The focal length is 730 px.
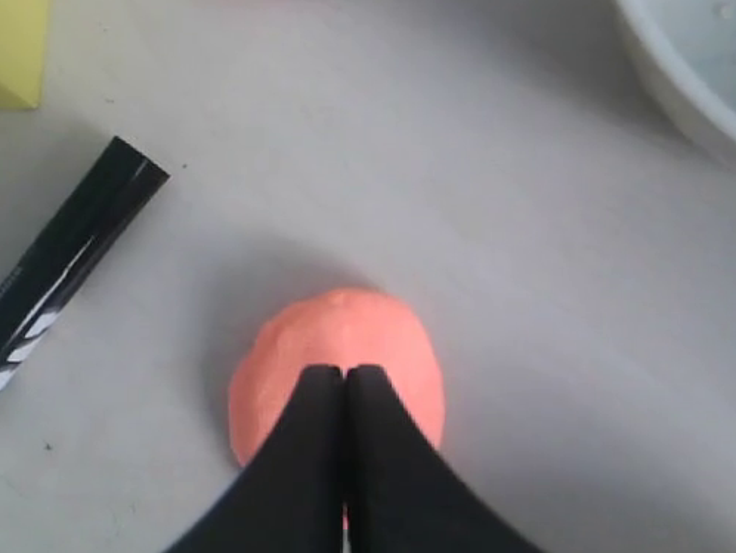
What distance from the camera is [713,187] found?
175 millimetres

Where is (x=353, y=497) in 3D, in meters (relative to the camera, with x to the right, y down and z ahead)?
(-0.002, 0.028, 0.097)

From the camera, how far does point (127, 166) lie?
16.8 centimetres

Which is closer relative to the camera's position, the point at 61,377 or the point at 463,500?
the point at 463,500

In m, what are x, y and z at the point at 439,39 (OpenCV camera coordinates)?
(0.018, -0.061, 0.184)

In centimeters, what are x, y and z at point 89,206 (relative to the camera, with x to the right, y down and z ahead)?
(-6.5, -1.6, 16.7)

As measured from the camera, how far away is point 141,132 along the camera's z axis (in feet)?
0.604

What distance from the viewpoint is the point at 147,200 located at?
17.4cm

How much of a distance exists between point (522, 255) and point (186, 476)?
9.4 cm

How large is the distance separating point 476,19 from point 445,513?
0.462 ft

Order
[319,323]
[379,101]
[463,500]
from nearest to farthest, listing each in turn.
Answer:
[463,500]
[319,323]
[379,101]

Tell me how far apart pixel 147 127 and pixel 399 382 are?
0.301ft

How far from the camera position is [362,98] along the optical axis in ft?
0.598

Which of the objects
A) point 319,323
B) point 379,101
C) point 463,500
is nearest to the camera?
point 463,500

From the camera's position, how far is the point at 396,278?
0.176m

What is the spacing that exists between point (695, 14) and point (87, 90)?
6.00 inches

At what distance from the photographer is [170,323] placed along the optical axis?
17.7 centimetres

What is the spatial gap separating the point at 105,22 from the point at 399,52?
79 mm

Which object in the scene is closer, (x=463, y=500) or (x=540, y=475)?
(x=463, y=500)

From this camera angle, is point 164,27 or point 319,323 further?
point 164,27

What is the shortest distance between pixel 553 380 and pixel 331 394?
0.082 meters

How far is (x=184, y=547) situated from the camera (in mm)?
71

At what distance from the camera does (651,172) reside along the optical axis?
17.7 centimetres
